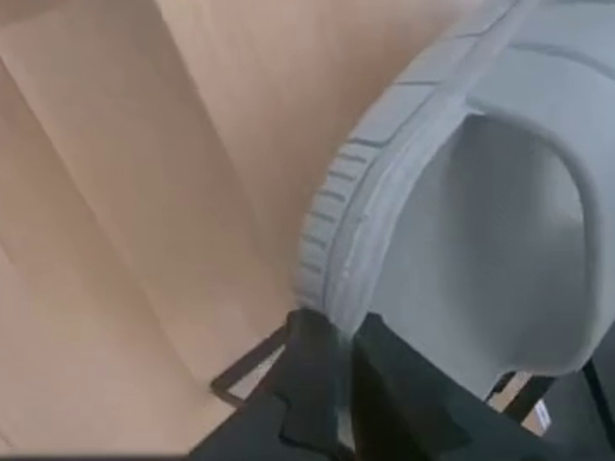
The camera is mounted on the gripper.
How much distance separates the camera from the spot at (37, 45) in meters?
0.281
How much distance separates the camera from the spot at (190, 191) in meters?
0.327
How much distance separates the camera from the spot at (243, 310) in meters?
0.346
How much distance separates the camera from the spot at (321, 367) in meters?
0.077
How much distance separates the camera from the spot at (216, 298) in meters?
0.335
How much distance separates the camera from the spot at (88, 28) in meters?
0.296
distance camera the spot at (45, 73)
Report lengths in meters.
0.283
